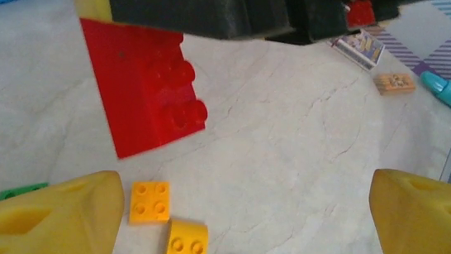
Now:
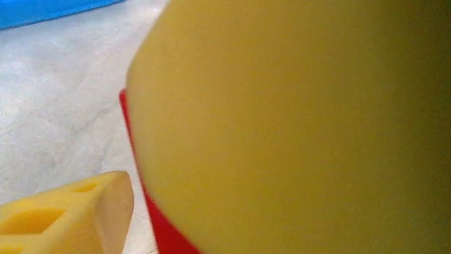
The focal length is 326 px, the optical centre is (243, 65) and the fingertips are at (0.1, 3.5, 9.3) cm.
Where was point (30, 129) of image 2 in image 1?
out of view
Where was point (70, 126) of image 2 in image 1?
[29, 108]
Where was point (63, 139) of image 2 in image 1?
[22, 121]
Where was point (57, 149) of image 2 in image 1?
[17, 131]
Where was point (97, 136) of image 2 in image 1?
[58, 116]
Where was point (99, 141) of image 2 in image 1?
[60, 121]
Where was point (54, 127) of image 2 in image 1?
[12, 110]
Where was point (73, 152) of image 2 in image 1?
[35, 133]
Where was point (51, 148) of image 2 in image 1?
[11, 130]
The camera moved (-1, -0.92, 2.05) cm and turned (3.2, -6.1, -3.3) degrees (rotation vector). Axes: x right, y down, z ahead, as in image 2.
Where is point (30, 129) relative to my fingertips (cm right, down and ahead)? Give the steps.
Match in image 1: out of view, so can't triangulate
Depth by eye ≈ 28.4 cm
Right of the camera ≈ -18.8 cm
Down from the camera ≈ 5.6 cm
From the fingertips = (right, down, depth) - fingertips = (-18.8, 5.6, 28.4) - (0.1, 3.5, 9.3) = (-18.9, 2.1, 19.1) cm
Is that point where the fingertips would close? no
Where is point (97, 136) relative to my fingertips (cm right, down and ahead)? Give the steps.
Match in image 1: (58, 116)
Lens distortion: small
With the camera's turn undone = (58, 116) rotated by (-3.2, 6.1, 3.3) degrees = (97, 122)
Shift in y = 122 - 136 = -14 px
Pixels from centre = 122 - 65 = 57 px
Depth = (focal length × move down - pixels from centre × move ahead) / shift = (326 × (-0.92) - 57 × 2.05) / (-14) = (-299.92 - 116.85) / (-14) = -416.77 / (-14) = 29.8 cm
Right of the camera = (x - centre x) × depth / focal length = (97 - 243) × 29.8 / 326 = -13.3 cm
Down from the camera = (y - centre y) × depth / focal length = (136 - 65) × 29.8 / 326 = 6.5 cm
From the fingertips = (right, down, depth) - fingertips = (-13.3, 6.5, 29.8) - (0.1, 3.5, 9.3) = (-13.4, 3.0, 20.5) cm
Is that point where the fingertips would close? no
